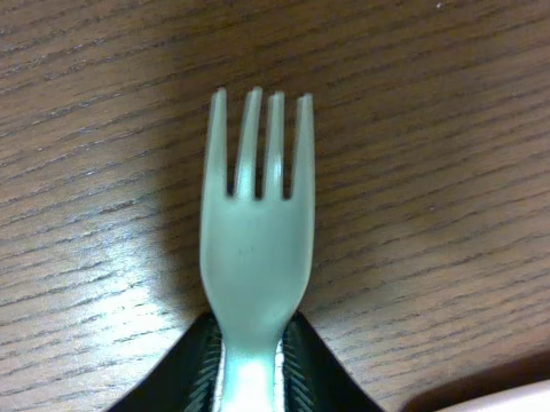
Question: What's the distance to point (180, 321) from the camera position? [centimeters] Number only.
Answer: 9.6

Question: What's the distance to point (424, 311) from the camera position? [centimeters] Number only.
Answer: 9.8

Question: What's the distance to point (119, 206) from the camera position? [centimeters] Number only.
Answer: 8.7

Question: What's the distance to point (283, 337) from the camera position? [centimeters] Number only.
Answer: 9.3

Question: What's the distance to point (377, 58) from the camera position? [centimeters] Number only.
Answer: 8.0

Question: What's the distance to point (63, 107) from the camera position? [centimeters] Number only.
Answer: 7.9

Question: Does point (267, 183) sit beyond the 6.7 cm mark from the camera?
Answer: Yes.

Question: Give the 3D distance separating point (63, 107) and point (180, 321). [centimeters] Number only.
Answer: 5.9

